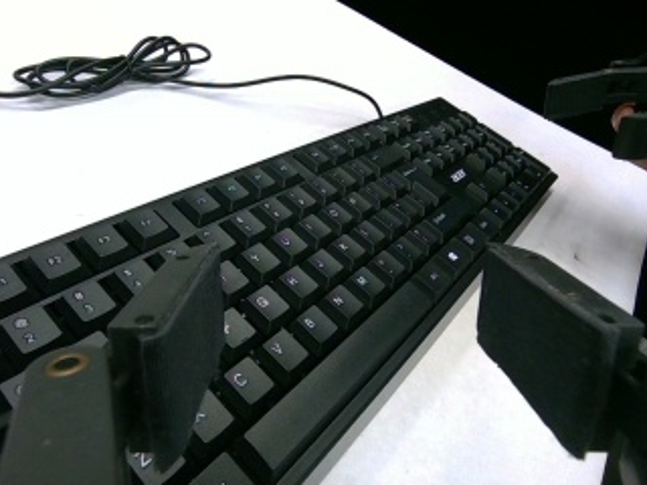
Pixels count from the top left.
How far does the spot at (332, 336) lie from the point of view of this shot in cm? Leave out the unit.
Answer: 18
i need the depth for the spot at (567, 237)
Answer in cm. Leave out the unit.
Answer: 33
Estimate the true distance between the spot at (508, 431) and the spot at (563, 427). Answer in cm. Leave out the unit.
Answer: 14
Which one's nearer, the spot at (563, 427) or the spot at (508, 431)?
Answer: spot at (563, 427)
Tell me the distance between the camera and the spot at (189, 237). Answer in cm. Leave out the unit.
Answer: 19
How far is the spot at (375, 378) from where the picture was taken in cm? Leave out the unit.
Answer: 17
